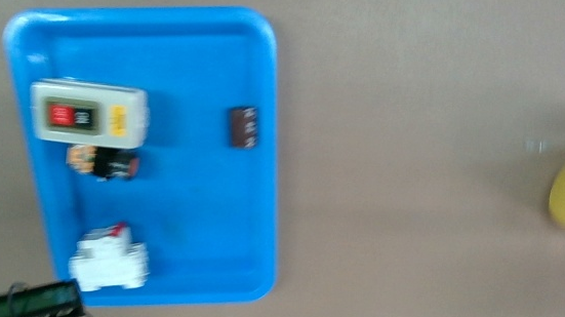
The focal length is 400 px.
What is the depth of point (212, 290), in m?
0.495
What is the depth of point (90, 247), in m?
0.457
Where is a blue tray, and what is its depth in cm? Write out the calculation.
Location: (200, 199)
Edge pixels: (139, 8), (142, 303)
Size in the image = √((142 − 139)² + (303 − 8)²) = 295 px
True size ≈ 32.8 cm
Distance = focal length × true size / size in the image = 400 × 32.8 / 295 = 44.5 cm
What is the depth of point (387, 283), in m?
0.530
